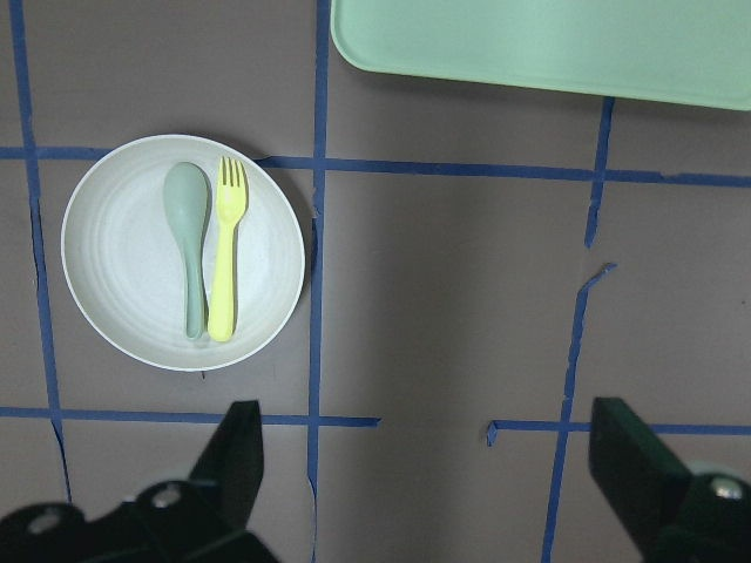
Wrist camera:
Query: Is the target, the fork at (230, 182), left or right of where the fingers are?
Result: left
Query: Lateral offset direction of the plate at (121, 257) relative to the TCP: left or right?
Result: left
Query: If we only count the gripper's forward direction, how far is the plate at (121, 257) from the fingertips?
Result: 30.9 cm
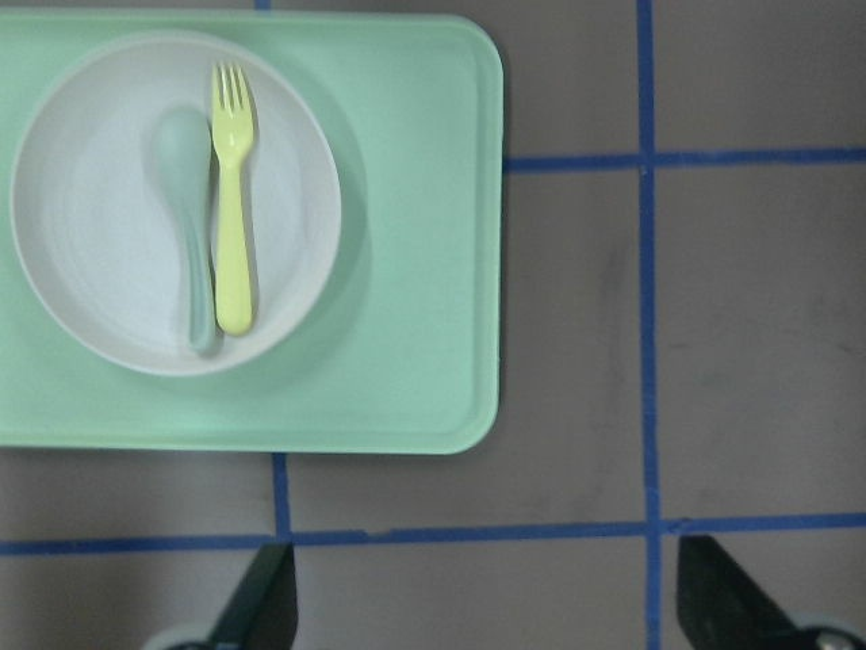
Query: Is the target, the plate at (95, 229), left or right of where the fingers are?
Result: left
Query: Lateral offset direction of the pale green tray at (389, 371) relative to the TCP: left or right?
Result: left
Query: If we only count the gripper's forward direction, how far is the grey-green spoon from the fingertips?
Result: 23.7 cm
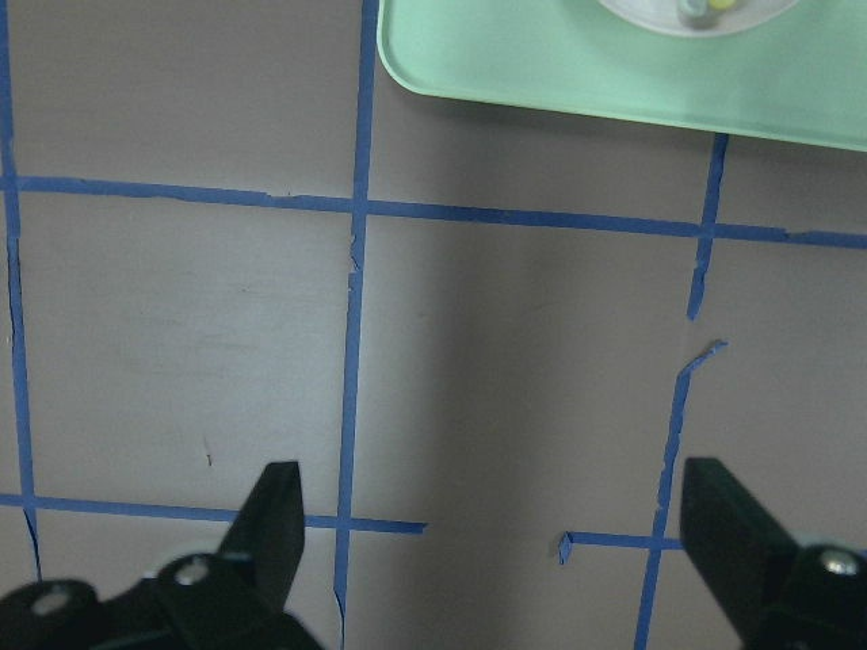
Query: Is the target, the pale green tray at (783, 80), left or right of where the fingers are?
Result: right
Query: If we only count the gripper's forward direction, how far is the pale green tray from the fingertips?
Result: 28.9 cm
